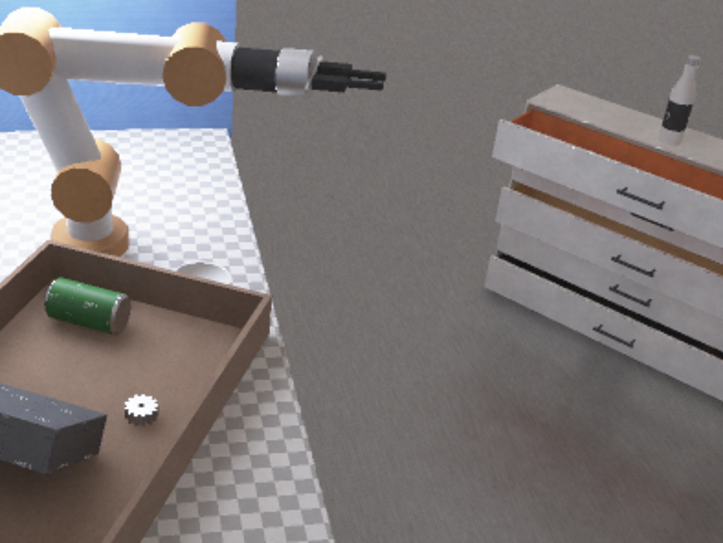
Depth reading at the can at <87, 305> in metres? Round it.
Somewhere near 1.5 metres.
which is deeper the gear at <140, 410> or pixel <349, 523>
Looks like pixel <349, 523>.
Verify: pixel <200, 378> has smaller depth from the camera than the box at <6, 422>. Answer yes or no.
no
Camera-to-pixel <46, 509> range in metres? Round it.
1.2 metres from the camera.
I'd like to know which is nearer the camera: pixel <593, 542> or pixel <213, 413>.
Pixel <213, 413>.
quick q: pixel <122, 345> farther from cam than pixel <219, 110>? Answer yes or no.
no
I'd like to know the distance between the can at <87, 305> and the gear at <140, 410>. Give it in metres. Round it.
I get 0.2 metres.
